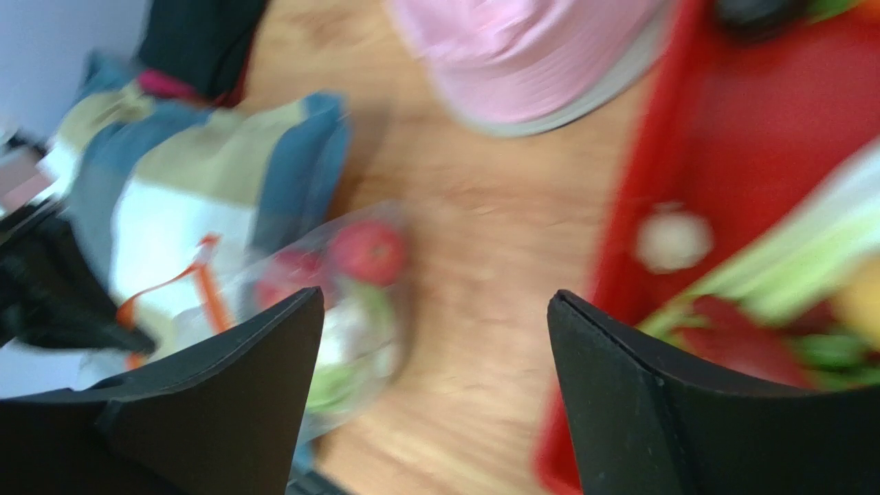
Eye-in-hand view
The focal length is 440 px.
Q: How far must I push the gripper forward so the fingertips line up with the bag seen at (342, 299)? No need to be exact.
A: 15cm
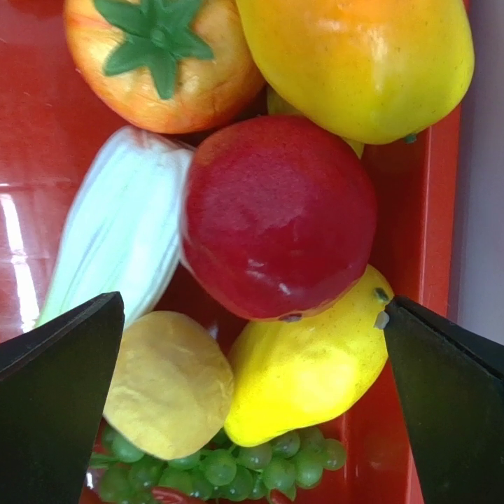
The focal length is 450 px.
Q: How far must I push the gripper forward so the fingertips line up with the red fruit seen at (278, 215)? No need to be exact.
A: 2cm
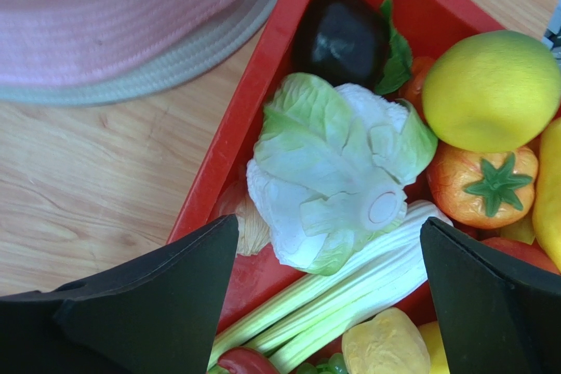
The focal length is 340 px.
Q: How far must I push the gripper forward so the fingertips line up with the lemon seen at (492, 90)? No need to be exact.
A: 7cm
